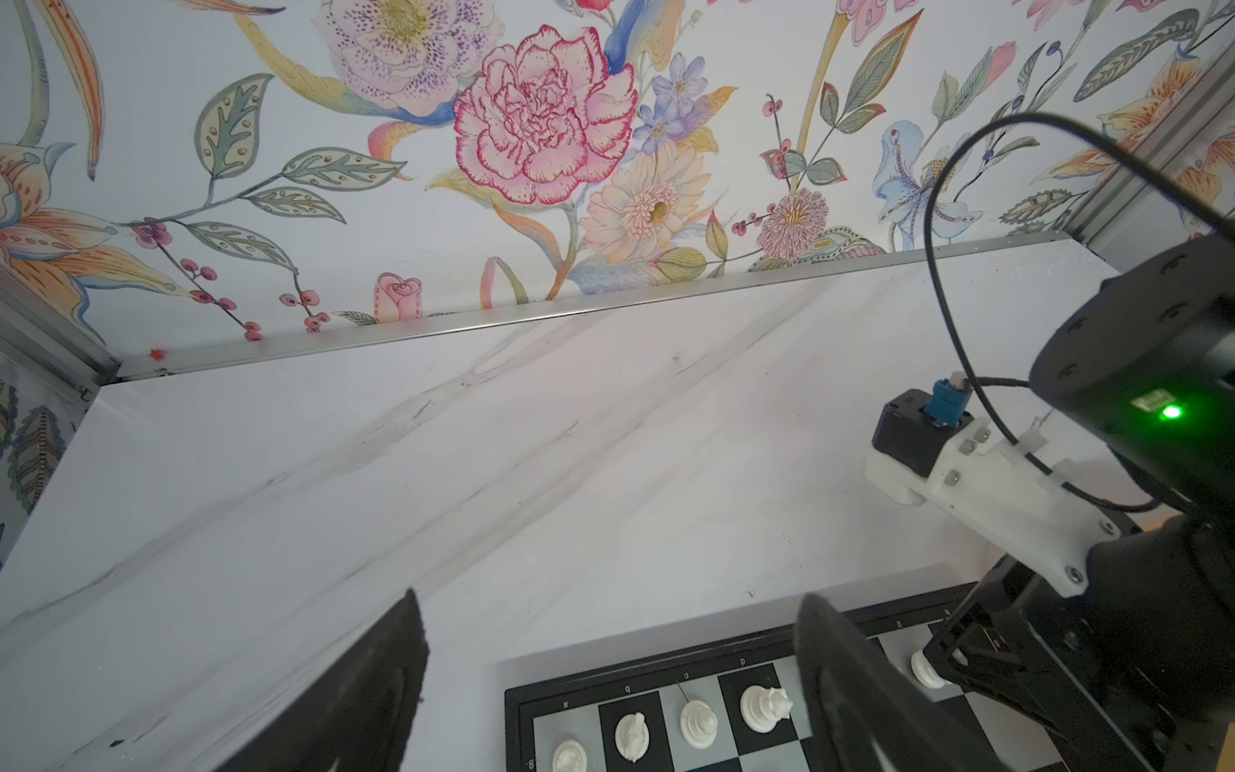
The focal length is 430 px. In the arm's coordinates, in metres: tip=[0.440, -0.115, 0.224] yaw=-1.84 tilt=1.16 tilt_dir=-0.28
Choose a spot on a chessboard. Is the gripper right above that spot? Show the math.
Chessboard: pixel (576, 709)
Where the gripper would land: (592, 710)
Error right in the picture ≈ -0.009 m
Error up in the picture ≈ 0.001 m
Picture right, in the arm's axes = (cos(yaw), sin(yaw)) = (cos(-1.84), sin(-1.84)) = (-0.266, -0.964)
Picture up, in the arm's axes = (-sin(yaw), cos(yaw)) = (0.964, -0.266)
Move = error right × picture right + error up × picture up = -0.009 × (-0.266, -0.964) + 0.001 × (0.964, -0.266) = (0.003, 0.008) m
Goal = tip + move = (0.440, -0.115) + (0.003, 0.008) = (0.443, -0.107) m
Length of the move = √(0.003² + 0.008²) = 0.009 m
Lined up (within 0.02 m)? 0.009 < 0.02, so yes
